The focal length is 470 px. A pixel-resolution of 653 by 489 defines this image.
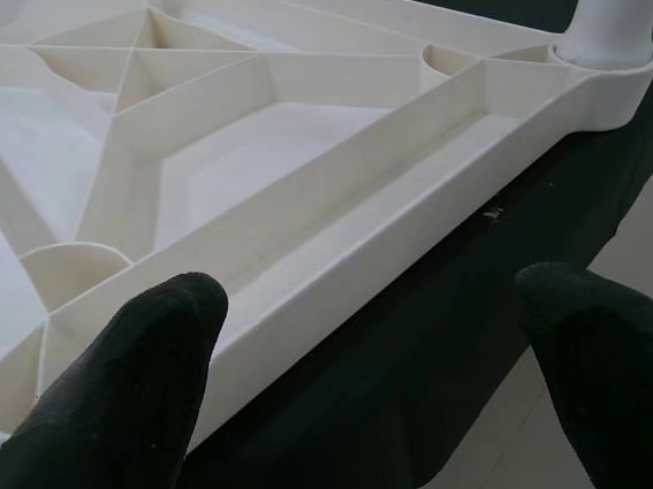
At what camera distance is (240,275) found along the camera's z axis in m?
0.20

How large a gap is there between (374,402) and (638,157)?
0.697ft

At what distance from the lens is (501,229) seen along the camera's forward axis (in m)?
0.21

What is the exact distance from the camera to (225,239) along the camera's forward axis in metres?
0.18

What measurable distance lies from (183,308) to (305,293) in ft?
0.23

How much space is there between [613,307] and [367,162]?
0.16 metres

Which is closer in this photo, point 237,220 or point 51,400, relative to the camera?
point 51,400

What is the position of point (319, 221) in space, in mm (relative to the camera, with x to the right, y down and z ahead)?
(-3, -11, 218)

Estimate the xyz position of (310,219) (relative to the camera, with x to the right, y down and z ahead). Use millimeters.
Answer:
(-7, -11, 214)

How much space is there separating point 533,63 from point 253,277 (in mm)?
185

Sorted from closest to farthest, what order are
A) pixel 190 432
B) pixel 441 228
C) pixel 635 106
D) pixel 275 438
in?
1. pixel 190 432
2. pixel 275 438
3. pixel 441 228
4. pixel 635 106

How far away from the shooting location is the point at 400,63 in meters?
0.27

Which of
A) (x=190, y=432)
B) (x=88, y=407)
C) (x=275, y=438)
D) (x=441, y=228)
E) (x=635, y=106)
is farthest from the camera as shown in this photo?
(x=635, y=106)

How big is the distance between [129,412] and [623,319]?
2.84 inches

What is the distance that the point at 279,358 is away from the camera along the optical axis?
15.9 cm

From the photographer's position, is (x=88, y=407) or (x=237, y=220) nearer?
(x=88, y=407)

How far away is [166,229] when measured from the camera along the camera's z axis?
0.727 ft

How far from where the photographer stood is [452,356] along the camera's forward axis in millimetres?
183

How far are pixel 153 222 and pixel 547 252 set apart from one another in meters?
0.19

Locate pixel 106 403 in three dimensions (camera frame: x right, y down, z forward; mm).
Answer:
(-28, 20, 62)

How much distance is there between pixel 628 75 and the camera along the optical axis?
23.4cm

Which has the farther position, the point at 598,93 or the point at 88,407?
the point at 598,93

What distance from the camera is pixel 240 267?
19.7 centimetres
